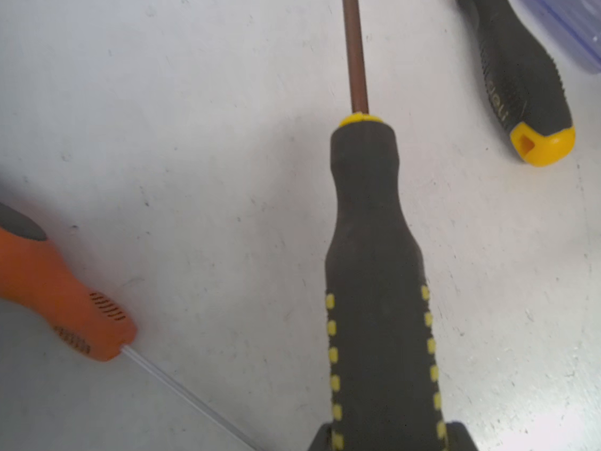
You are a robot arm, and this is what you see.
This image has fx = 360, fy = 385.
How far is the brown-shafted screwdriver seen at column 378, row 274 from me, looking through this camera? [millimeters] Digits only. 79
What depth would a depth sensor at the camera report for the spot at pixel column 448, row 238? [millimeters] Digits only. 142
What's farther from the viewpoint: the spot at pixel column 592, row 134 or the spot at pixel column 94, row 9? spot at pixel column 94, row 9
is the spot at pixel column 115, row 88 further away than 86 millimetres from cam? Yes
